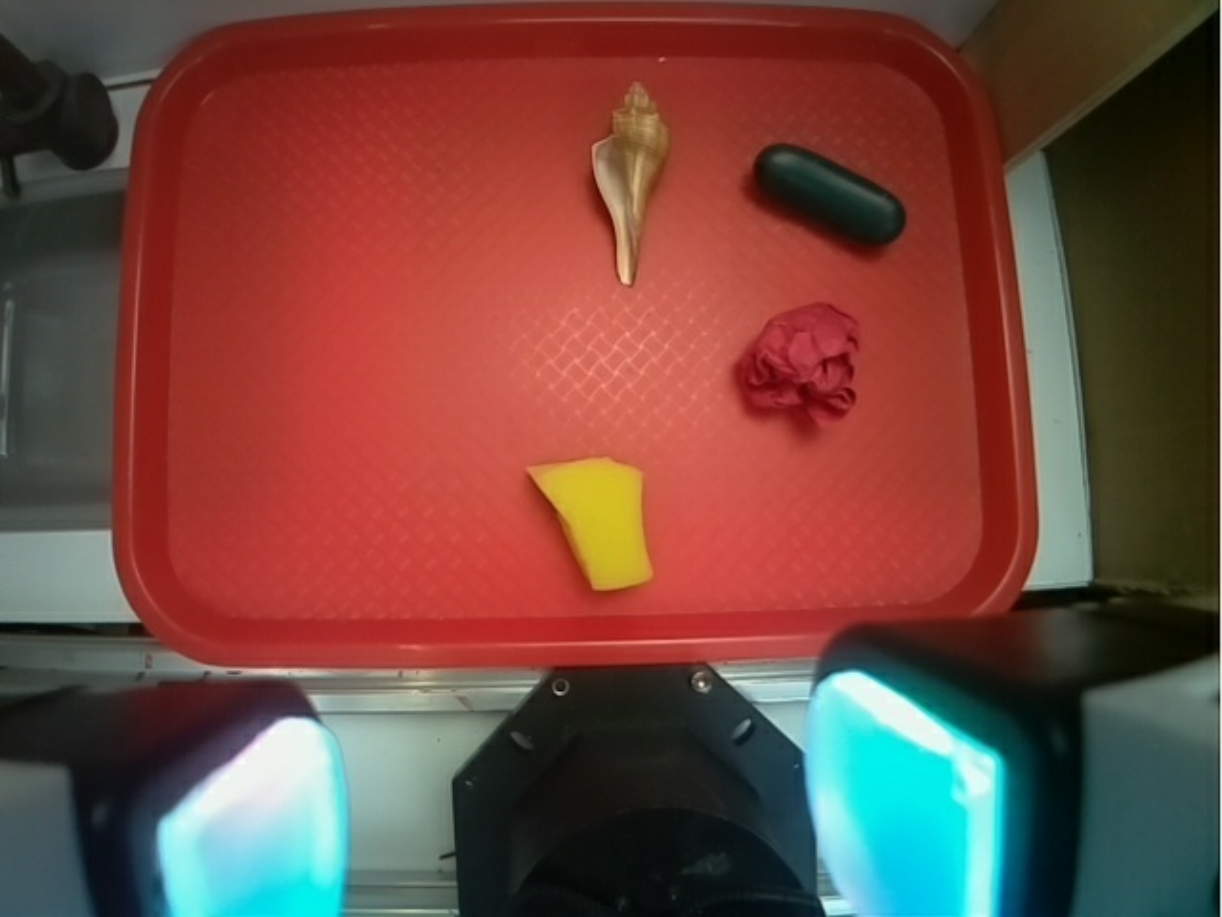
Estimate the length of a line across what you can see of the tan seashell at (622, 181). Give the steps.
Real span ~ 2.6 cm
Edges: (593, 174), (651, 189)
Span in the image = sqrt((651 - 593)**2 + (189 - 174)**2) = 60 px
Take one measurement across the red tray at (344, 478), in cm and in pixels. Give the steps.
Real span ~ 41.9 cm
Edges: (121, 335), (1020, 335)
Span in the image = 1020 - 121 = 899 px
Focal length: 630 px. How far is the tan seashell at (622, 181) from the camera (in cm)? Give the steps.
Depth = focal length * real span / span in the image = 630 * 2.6 / 60 = 27.3 cm
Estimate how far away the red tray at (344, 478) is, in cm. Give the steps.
Depth = focal length * real span / span in the image = 630 * 41.9 / 899 = 29.4 cm
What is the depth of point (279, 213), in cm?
30.1
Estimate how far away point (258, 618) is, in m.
0.285
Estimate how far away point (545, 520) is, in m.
0.289
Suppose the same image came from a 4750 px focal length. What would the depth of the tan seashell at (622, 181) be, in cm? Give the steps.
Depth = focal length * real span / span in the image = 4750 * 2.6 / 60 = 205.8 cm
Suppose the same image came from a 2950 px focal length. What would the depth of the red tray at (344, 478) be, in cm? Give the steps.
Depth = focal length * real span / span in the image = 2950 * 41.9 / 899 = 137.5 cm
